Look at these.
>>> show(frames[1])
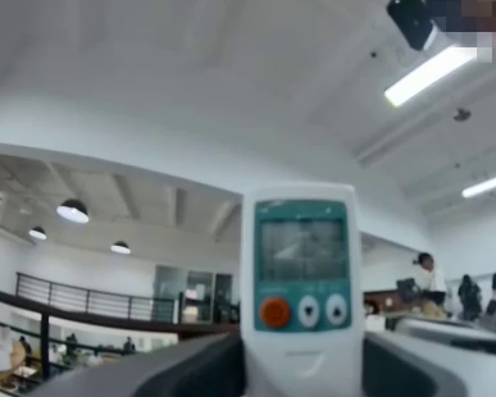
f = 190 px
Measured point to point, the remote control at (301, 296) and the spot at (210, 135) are 2.04 meters apart.
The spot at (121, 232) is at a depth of 5.80 meters.
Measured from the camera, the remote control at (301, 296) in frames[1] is 0.08 meters away.
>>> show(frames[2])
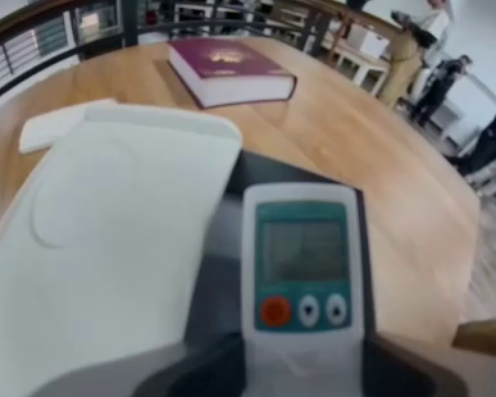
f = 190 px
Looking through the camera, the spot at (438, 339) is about 0.11 meters away.
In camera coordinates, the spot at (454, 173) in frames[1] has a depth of 2.33 meters.
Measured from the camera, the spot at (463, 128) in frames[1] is 1.75 meters away.
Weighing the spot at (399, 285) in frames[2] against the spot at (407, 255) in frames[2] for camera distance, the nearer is the spot at (399, 285) in frames[2].
